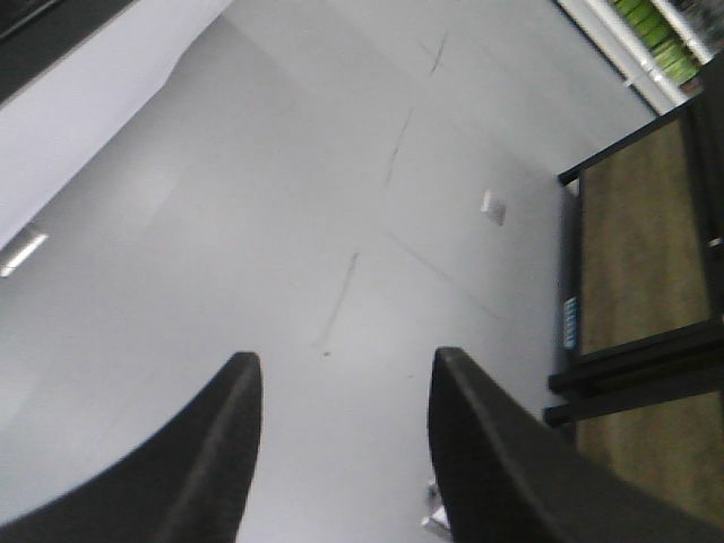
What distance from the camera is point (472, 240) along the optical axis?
1.946 metres

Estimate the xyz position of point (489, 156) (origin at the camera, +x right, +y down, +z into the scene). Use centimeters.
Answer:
(56.6, -36.1, 224.7)

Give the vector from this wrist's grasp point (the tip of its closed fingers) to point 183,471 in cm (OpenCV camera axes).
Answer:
(-2.2, -0.1, -4.8)

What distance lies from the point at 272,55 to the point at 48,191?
1111 mm

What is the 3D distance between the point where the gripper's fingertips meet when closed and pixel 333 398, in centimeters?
126.1

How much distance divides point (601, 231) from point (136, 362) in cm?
174.0

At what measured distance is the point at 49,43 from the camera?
1.151ft

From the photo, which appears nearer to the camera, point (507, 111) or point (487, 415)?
point (487, 415)

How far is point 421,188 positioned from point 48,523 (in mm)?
1866

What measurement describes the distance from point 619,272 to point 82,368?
66.33 inches

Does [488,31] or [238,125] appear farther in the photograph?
[488,31]

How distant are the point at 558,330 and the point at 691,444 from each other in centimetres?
66.9

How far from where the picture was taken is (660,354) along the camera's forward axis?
1.605m

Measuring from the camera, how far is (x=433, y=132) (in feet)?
6.824

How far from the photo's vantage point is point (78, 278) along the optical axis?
1092 mm

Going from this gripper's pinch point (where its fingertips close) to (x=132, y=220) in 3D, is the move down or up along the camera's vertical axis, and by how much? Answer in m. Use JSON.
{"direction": "up", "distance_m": 0.087}

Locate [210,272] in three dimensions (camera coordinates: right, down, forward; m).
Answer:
(-0.314, 0.059, 1.274)

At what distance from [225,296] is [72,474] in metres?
0.456

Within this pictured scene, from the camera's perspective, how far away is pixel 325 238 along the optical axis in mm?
1533

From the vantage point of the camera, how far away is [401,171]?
186.2 cm

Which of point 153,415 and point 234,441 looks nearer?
point 234,441

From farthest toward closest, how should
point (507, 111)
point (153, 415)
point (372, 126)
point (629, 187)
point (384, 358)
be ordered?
point (507, 111), point (629, 187), point (372, 126), point (384, 358), point (153, 415)

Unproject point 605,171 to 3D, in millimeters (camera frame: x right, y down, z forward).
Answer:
(1064, -310, 2323)

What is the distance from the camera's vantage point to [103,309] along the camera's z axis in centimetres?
109.7

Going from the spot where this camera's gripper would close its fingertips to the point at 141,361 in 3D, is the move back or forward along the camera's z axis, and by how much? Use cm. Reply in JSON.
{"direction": "forward", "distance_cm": 98.1}

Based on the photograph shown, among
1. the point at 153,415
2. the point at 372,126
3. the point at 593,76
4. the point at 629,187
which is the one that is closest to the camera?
the point at 153,415

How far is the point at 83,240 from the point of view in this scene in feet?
3.707
